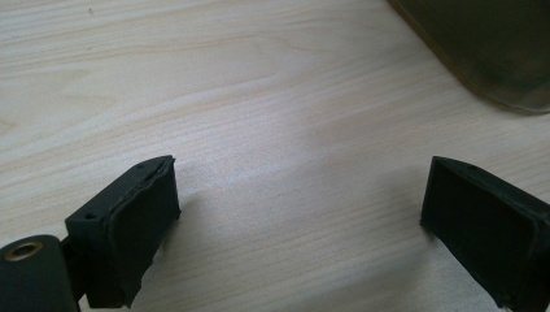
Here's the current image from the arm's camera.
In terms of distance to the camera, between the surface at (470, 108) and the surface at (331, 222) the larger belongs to the surface at (470, 108).
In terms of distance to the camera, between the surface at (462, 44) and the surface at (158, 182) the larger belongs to the surface at (462, 44).
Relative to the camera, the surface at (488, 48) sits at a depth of 0.127 m.
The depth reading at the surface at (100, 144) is 0.115 m.
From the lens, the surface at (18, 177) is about 0.108 m away.
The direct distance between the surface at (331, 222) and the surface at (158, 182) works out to 0.060 m.
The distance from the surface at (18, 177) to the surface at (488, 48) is 0.205 m.
